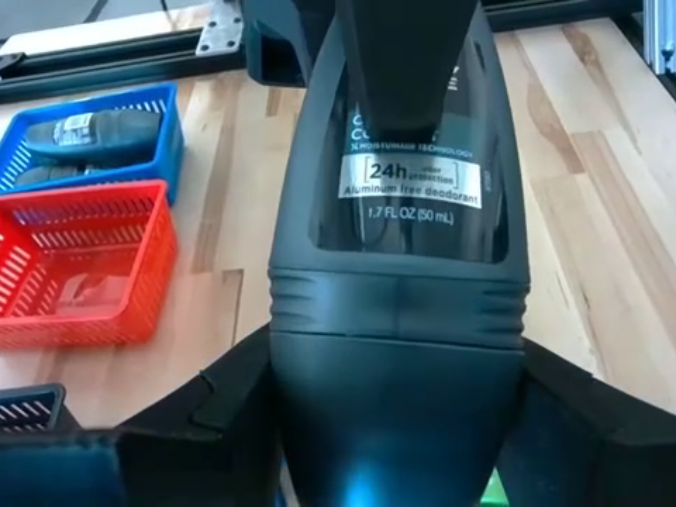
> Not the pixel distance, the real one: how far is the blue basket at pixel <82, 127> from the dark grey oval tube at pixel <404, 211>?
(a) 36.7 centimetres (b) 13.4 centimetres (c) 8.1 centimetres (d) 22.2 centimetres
a
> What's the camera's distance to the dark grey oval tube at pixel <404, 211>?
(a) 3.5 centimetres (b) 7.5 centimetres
b
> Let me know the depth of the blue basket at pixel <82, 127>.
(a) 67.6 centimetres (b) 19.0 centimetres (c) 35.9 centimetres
c
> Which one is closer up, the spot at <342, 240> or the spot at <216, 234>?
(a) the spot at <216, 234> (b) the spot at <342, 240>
b
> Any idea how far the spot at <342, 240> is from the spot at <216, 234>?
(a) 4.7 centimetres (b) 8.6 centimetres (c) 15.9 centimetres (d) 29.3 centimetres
d
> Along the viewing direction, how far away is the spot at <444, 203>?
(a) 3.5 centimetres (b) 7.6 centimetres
b
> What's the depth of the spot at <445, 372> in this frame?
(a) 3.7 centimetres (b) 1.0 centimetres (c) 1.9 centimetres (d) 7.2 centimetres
d
